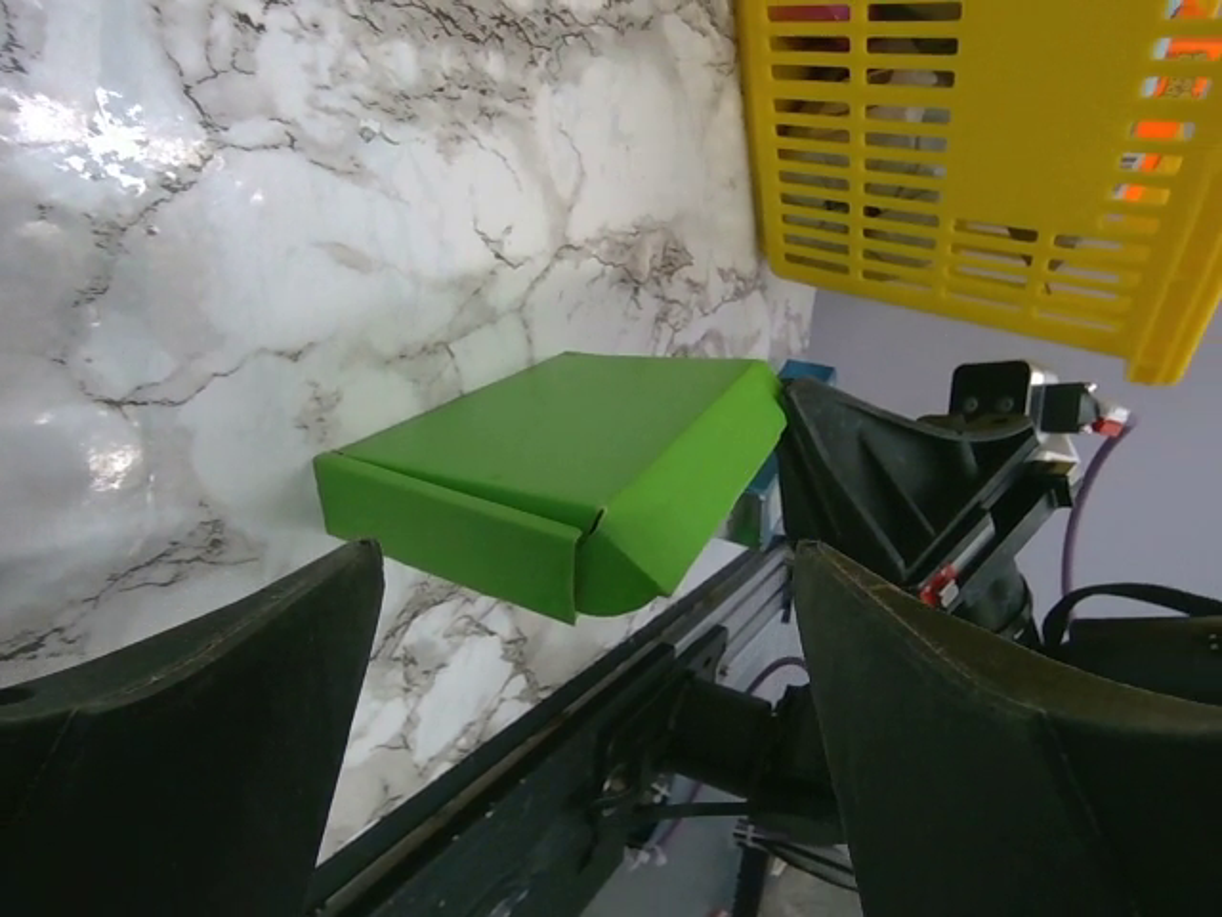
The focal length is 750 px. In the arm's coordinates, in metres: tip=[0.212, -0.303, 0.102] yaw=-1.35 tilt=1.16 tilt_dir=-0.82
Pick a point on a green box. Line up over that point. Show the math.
Green box: pixel (566, 488)
Going straight down, the gripper lands at: (271, 483)
Gap right in the image ≈ 0.021 m
Gap up in the image ≈ 0.003 m
Image right, in the arm's axes = (cos(yaw), sin(yaw)) = (cos(-1.35), sin(-1.35)) = (0.219, -0.976)
Image up, in the arm's axes = (-sin(yaw), cos(yaw)) = (0.976, 0.219)
Move = gap right * image right + gap up * image up = 0.021 * (0.219, -0.976) + 0.003 * (0.976, 0.219) = (0.008, -0.020) m
Target = tip + move = (0.212, -0.303) + (0.008, -0.020) = (0.220, -0.323) m
Length of the move = sqrt(0.008^2 + (-0.020)^2) = 0.022 m
Lined up before moving (within 0.02 m)? 0.022 >= 0.02, so no
